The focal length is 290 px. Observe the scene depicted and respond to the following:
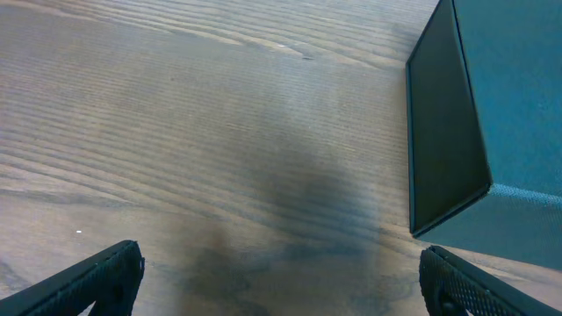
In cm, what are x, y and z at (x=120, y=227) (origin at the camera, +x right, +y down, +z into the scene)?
(-10.7, 4.5, 18.6)

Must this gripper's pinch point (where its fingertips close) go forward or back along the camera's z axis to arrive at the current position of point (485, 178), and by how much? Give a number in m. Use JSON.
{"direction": "forward", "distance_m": 0.034}

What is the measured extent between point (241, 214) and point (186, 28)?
0.697 feet

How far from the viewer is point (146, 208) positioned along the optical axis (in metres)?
0.193

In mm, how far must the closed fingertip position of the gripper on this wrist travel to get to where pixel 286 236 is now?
96

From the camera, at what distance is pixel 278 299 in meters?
0.169

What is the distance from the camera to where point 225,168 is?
213 millimetres

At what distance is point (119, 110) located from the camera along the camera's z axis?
235mm

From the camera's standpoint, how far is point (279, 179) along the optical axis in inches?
8.30

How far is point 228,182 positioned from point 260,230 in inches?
1.69

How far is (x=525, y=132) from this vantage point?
14.0cm

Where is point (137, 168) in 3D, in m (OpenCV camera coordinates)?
(-0.107, 0.007, 0.208)

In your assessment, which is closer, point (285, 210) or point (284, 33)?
point (285, 210)

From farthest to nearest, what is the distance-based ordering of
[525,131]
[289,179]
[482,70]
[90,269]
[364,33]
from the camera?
1. [364,33]
2. [289,179]
3. [482,70]
4. [525,131]
5. [90,269]

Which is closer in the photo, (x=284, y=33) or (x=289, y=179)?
(x=289, y=179)

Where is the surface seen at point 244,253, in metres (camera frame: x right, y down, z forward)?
(-0.025, 0.060, 0.182)

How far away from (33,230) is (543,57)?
336mm

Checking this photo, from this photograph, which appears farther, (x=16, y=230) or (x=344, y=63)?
(x=344, y=63)

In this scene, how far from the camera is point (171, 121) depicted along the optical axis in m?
0.232

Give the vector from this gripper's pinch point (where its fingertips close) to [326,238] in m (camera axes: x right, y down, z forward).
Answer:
(0.030, 0.019, 0.095)

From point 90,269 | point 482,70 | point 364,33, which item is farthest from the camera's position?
point 364,33

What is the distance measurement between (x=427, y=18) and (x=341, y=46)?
125 mm

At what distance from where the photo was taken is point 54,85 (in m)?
0.244

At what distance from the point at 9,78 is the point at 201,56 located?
0.539ft

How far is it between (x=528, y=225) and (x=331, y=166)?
119mm

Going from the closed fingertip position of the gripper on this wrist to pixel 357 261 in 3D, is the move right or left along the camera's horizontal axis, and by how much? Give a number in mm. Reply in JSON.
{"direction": "right", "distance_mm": 49}

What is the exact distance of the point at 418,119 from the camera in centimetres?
22.6
